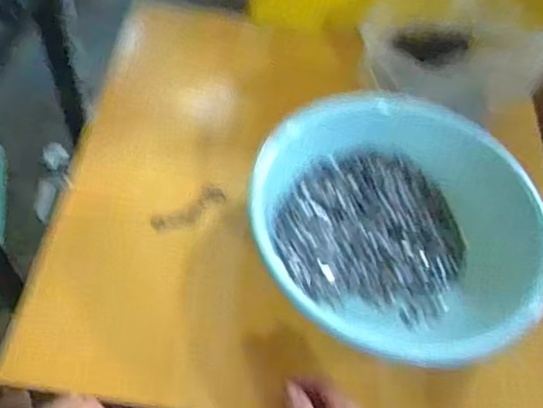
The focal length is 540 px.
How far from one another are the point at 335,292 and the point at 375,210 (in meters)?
0.113

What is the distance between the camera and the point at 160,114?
696 millimetres

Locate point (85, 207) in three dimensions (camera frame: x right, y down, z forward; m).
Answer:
(-0.213, 0.004, 0.605)

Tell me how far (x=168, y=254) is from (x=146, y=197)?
79mm

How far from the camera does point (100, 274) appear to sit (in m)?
0.569

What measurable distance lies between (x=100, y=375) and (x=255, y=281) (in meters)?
0.191

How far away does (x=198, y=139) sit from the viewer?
0.682 m

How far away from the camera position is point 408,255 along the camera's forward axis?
0.621m

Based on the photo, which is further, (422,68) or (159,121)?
(422,68)

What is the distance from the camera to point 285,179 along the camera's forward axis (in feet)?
1.993

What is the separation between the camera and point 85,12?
175.5 centimetres

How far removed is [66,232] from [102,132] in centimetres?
14.4

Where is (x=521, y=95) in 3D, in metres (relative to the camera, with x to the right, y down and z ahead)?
(0.324, -0.139, 0.723)

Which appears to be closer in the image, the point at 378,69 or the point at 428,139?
the point at 428,139

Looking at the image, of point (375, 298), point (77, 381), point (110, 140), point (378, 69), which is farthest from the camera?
point (378, 69)

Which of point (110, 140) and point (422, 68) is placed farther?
point (422, 68)

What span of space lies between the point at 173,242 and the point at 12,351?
0.198m

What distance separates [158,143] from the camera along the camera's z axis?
2.189 ft

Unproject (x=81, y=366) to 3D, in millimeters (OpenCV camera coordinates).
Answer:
(-190, 162, 522)

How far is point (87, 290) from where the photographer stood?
559 millimetres

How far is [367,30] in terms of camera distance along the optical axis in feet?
2.592

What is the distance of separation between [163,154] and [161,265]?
5.87 inches

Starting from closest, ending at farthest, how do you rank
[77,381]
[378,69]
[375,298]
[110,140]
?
[77,381], [375,298], [110,140], [378,69]
